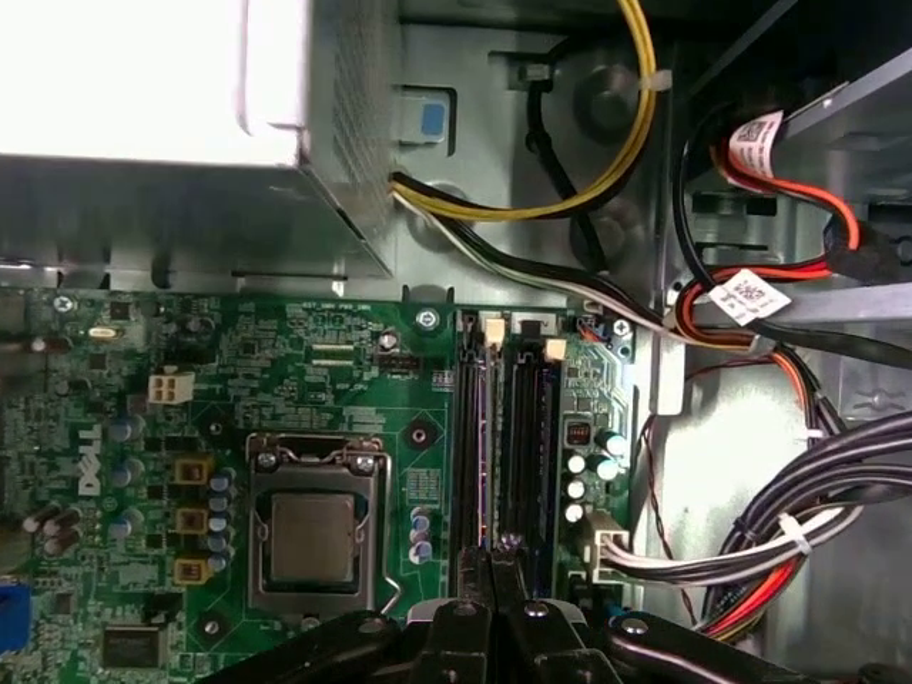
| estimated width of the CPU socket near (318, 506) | 4.7 cm |
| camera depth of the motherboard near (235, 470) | 20.8 cm |
